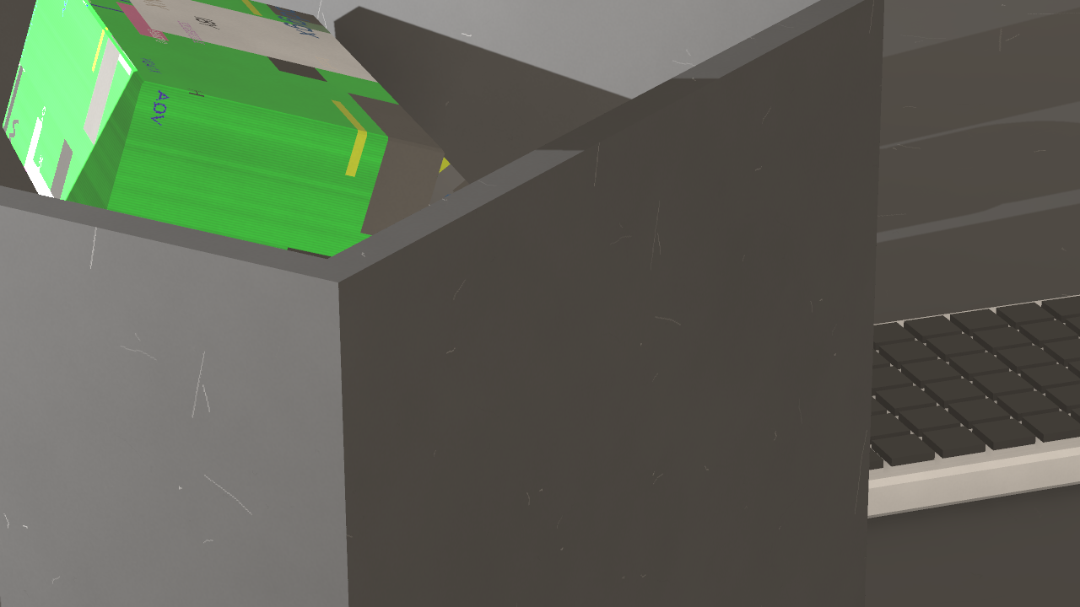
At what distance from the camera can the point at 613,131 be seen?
79.7 centimetres

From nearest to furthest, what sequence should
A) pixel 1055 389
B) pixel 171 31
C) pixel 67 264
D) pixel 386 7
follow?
pixel 67 264 → pixel 171 31 → pixel 386 7 → pixel 1055 389

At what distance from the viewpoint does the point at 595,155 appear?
0.79 m

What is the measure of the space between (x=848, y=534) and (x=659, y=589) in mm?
113

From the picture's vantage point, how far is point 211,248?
0.72m

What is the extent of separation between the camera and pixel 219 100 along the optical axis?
0.84 metres

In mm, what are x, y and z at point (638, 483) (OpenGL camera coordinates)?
(25, -46, -840)

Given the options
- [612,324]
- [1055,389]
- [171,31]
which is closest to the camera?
[612,324]

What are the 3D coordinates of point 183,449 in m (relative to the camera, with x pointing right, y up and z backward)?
(-0.080, -0.033, -0.744)

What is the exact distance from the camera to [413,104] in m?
1.00

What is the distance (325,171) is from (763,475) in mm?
149

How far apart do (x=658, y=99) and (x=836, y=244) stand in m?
0.11

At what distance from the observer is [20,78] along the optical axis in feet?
3.19

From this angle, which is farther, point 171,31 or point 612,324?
point 171,31

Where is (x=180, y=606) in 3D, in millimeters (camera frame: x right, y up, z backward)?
(-83, -70, -761)

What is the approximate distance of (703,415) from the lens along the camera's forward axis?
86.4 cm

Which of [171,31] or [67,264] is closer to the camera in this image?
[67,264]

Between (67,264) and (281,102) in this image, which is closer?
(67,264)

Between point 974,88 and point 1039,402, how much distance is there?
409 millimetres

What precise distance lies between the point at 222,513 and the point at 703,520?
0.574 feet

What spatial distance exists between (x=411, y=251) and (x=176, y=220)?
14.1 centimetres

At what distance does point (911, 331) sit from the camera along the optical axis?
1218 millimetres

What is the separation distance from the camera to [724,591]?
895 mm
